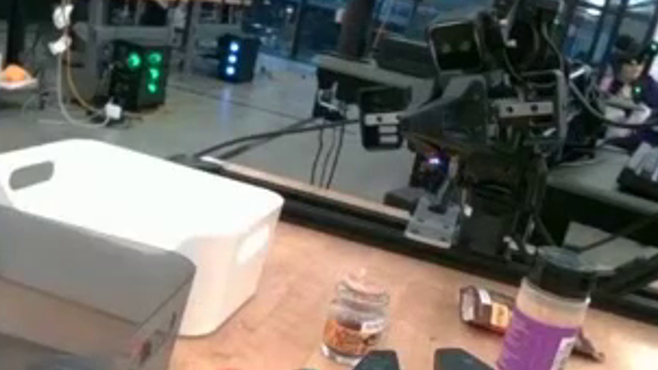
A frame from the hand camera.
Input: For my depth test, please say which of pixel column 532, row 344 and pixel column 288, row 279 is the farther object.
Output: Farther: pixel column 288, row 279
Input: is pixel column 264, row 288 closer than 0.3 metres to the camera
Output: nope
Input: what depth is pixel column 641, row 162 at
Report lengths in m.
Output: Approximately 1.133 metres.
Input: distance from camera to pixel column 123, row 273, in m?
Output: I'd say 0.463 metres.
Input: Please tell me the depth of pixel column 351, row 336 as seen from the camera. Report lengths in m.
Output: Roughly 0.491 metres.
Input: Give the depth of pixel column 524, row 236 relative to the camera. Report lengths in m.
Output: Roughly 0.759 metres.
